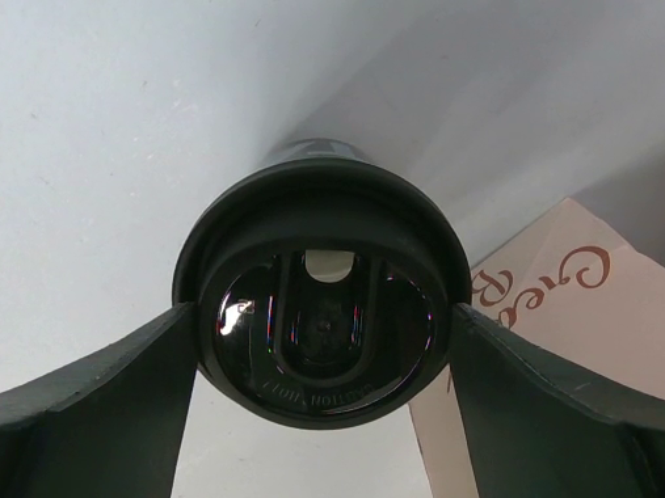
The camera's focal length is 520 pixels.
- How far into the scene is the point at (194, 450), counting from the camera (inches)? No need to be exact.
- 12 in
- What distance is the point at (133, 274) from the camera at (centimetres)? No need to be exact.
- 24 cm
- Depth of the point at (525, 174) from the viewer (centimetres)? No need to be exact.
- 23 cm
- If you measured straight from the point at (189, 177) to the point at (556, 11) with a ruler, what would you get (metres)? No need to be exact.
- 0.16 m
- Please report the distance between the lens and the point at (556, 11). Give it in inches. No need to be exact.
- 8 in
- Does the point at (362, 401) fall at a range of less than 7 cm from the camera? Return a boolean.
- false
